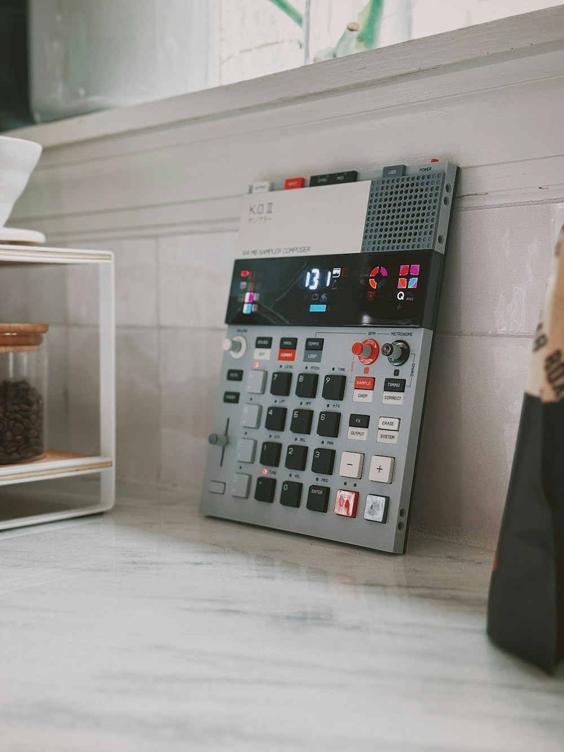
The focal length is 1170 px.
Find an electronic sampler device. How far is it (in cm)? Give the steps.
Location: (329, 353)
Opposite edges: (293, 531), (369, 173)
Size in pixels = √((369 − 293)² + (531 − 173)²) = 366 px
Real size ≈ 23.5 cm
Distance from the camera = focal length × real size ÷ size in pixels = 1170 × 23.5 ÷ 366 = 75.1 cm
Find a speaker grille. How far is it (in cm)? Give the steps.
Location: (403, 212)
Opposite edges: (365, 252), (441, 172)
Size in pixels = √((441 − 365)² + (252 − 172)²) = 110 px
Real size ≈ 6.9 cm
Distance from the camera = focal length × real size ÷ size in pixels = 1170 × 6.9 ÷ 110 = 73.4 cm
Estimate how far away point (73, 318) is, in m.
0.981
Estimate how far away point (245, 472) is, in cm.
77.8
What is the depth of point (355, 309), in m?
0.740
